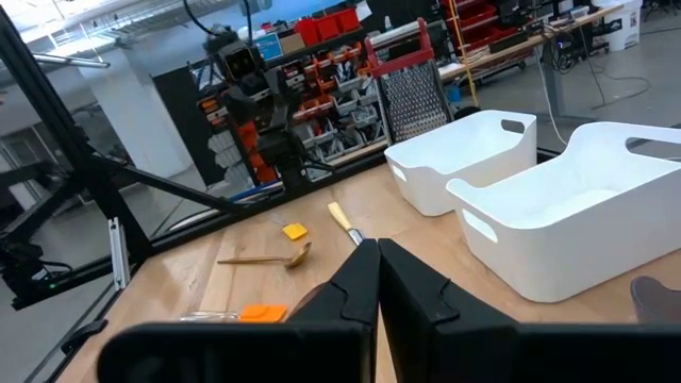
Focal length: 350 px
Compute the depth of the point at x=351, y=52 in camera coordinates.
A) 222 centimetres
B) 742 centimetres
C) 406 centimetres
A
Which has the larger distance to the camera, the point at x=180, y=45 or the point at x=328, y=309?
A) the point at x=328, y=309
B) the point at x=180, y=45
B
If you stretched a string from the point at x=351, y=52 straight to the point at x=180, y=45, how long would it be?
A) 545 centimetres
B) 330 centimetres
B
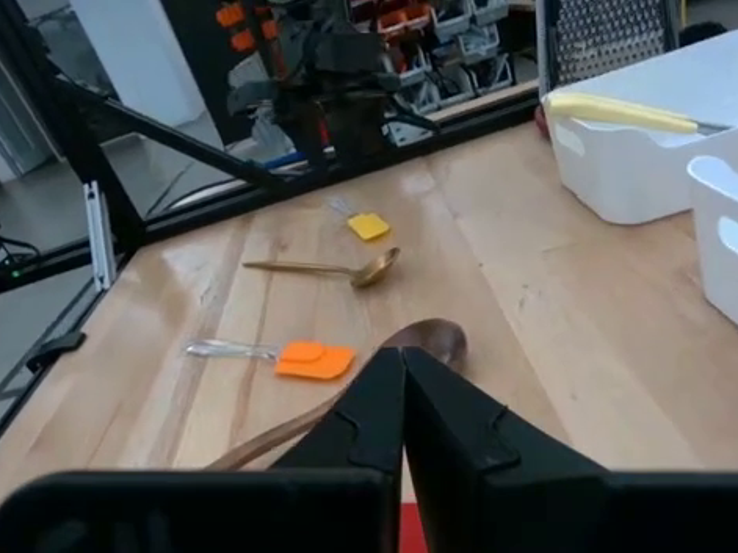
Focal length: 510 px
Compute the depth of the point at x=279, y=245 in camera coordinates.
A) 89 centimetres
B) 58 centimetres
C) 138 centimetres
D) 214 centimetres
B
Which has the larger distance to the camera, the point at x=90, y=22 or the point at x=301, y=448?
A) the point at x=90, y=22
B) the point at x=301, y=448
A
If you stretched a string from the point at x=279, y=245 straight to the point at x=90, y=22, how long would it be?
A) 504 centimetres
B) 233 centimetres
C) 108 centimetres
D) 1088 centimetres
A
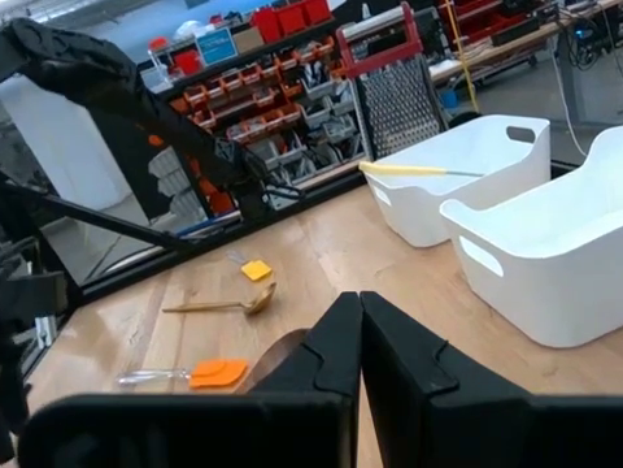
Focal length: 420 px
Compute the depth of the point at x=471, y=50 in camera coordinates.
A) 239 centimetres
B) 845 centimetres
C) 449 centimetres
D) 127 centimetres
A
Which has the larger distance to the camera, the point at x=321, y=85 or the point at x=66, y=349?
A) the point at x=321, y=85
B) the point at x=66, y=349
A
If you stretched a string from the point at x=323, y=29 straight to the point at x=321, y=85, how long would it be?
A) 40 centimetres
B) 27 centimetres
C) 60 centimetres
B
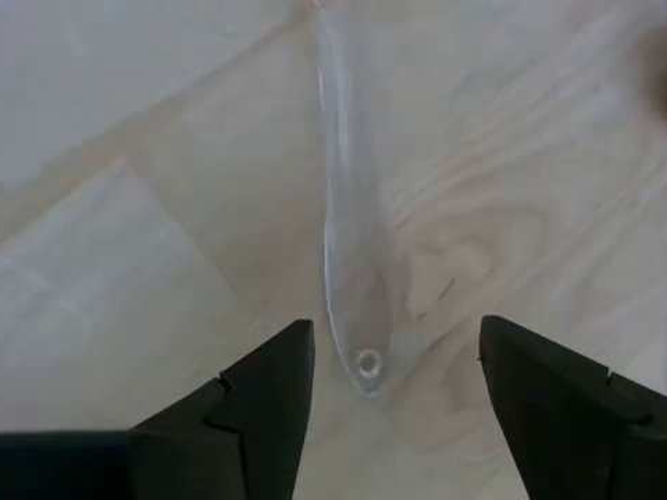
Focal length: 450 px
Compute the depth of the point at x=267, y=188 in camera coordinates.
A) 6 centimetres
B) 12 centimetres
B
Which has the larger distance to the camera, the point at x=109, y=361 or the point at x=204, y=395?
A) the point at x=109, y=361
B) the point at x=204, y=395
A
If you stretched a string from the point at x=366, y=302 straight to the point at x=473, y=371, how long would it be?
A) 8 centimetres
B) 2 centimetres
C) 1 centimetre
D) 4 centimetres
D
